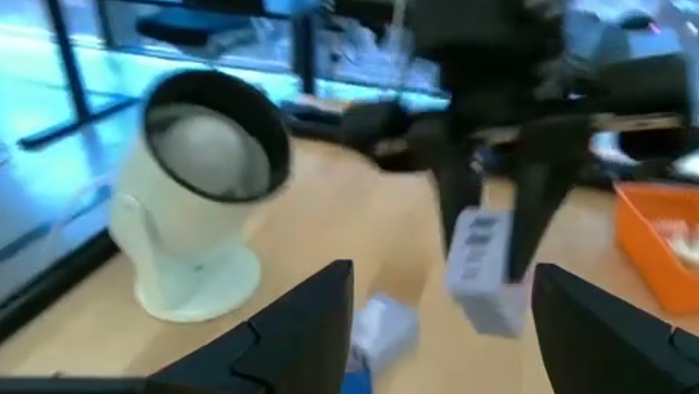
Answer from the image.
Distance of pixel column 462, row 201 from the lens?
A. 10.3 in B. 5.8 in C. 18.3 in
A. 10.3 in
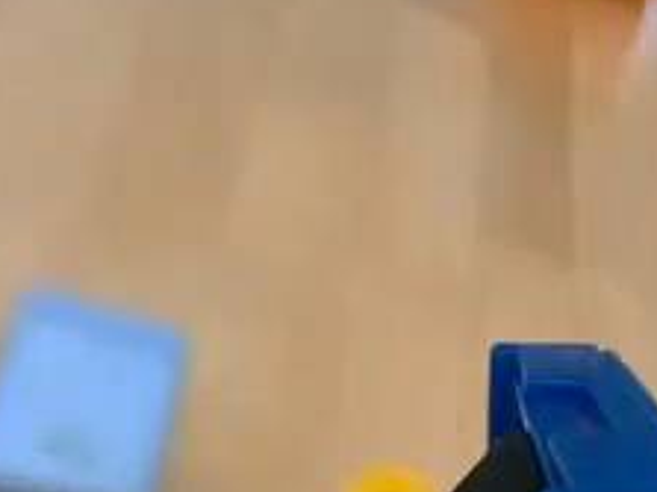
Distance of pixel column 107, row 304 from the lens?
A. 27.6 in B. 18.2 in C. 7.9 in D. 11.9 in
D. 11.9 in
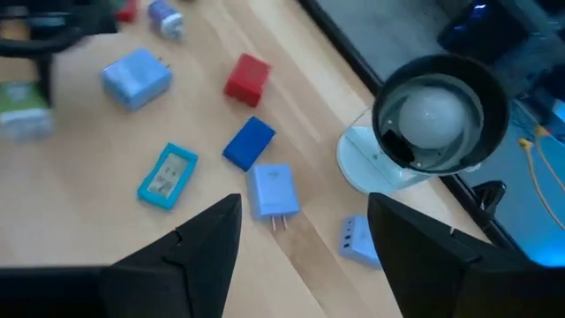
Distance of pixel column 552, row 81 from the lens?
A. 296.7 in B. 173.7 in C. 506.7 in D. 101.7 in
D. 101.7 in
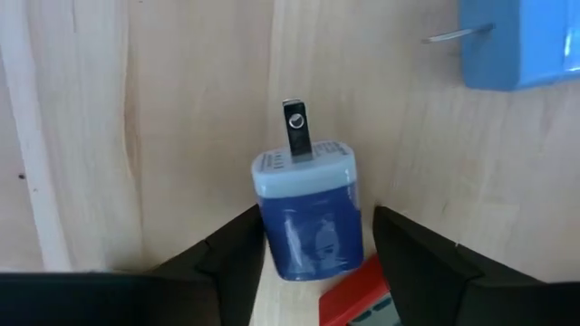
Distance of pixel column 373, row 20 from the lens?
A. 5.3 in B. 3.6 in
B. 3.6 in
